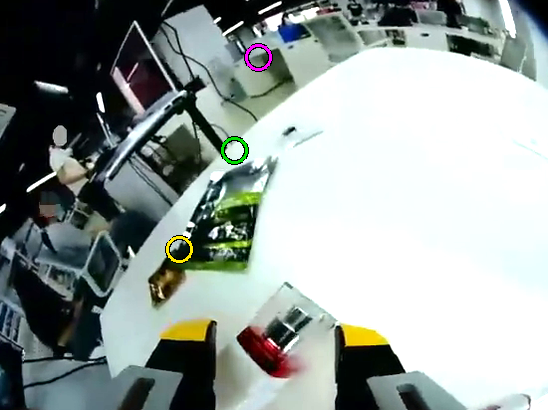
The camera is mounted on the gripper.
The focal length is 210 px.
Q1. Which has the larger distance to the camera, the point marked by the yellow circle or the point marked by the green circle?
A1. the point marked by the green circle

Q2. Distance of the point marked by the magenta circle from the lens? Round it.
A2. 278 cm

